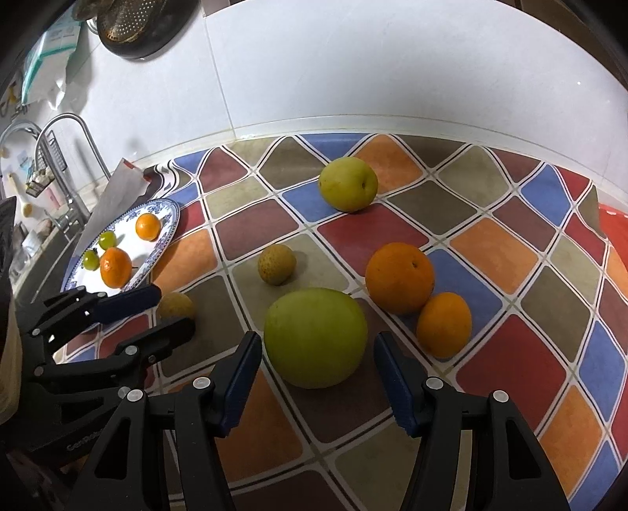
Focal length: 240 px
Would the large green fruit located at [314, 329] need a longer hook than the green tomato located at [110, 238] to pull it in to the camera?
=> no
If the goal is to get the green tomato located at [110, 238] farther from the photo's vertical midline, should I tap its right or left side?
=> right
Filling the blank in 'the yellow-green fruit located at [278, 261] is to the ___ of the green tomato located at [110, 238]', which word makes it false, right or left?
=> left
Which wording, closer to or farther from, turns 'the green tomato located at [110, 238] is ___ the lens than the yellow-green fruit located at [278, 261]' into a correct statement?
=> farther from
